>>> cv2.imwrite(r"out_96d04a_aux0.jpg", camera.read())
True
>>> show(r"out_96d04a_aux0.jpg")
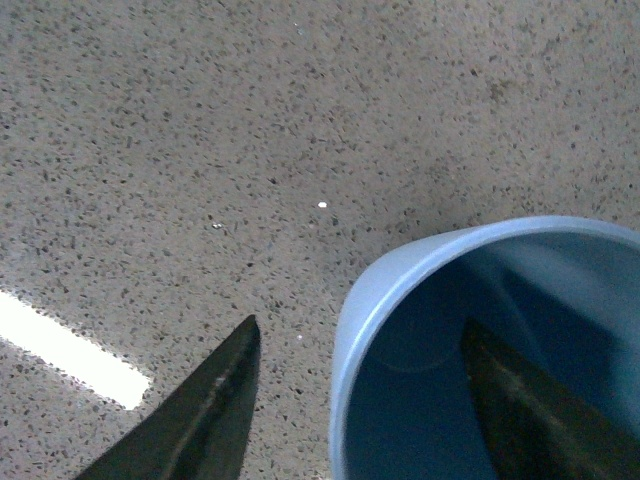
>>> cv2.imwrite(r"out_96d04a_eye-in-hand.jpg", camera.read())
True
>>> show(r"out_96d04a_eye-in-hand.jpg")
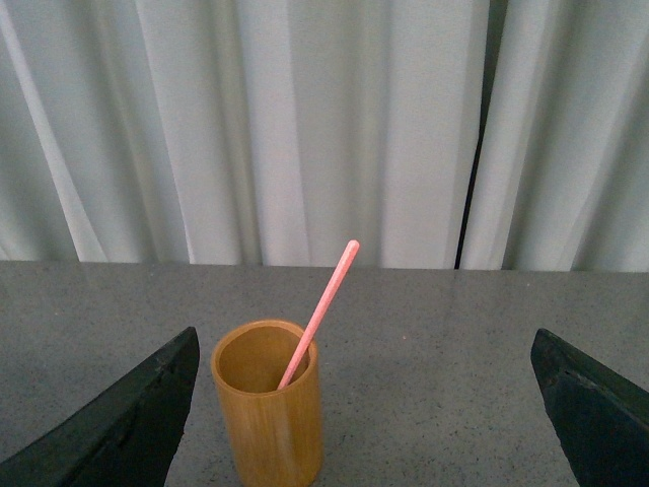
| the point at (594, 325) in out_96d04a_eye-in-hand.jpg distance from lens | 528 millimetres |
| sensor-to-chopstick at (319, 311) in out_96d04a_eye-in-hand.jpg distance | 307 millimetres |
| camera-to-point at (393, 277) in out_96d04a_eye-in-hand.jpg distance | 634 millimetres |
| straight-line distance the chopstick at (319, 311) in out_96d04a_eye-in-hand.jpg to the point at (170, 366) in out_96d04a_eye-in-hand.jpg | 227 millimetres |
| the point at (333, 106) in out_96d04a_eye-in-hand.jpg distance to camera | 529 millimetres |
